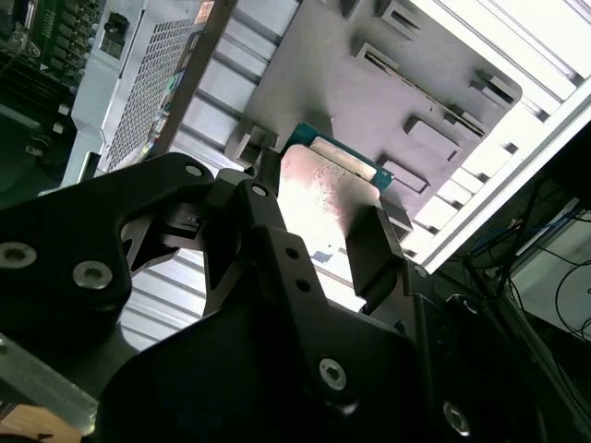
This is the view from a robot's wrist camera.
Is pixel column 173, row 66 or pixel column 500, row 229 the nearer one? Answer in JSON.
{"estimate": "pixel column 173, row 66"}
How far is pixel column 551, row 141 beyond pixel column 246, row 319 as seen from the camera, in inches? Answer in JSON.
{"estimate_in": 11.6}
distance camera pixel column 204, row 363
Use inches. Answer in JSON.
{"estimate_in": 2.5}
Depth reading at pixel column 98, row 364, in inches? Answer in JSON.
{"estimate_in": 2.5}
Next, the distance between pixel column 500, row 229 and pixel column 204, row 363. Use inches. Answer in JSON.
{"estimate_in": 60.0}
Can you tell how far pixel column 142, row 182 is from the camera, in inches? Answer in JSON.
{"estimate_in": 3.7}
